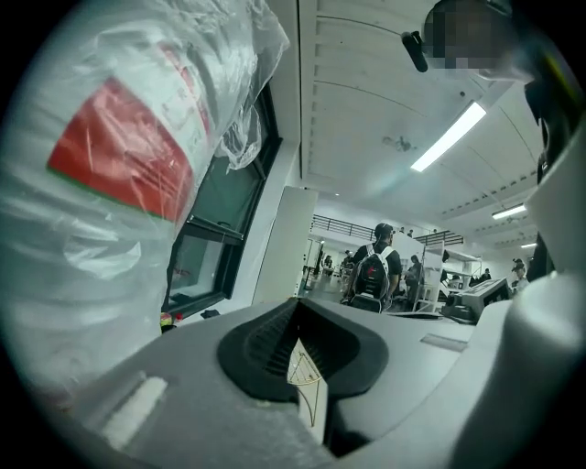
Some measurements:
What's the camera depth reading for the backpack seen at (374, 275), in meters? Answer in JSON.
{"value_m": 1.24}
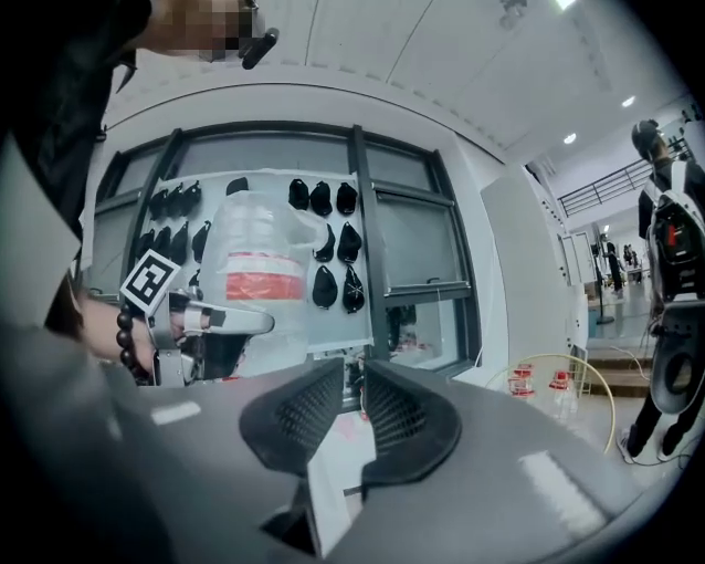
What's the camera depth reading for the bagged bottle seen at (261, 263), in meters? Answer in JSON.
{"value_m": 0.34}
